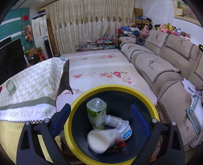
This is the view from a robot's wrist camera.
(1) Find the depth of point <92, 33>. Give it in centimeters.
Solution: 225 centimeters
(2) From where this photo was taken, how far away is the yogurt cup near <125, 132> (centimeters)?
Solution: 23 centimeters
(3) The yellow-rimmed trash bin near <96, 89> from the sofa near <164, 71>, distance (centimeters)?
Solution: 85 centimeters
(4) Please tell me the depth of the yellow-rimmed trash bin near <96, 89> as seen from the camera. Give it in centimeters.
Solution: 23 centimeters
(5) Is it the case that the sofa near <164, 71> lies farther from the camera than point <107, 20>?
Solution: No
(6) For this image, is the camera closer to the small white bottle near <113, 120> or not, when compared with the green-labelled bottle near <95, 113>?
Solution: No
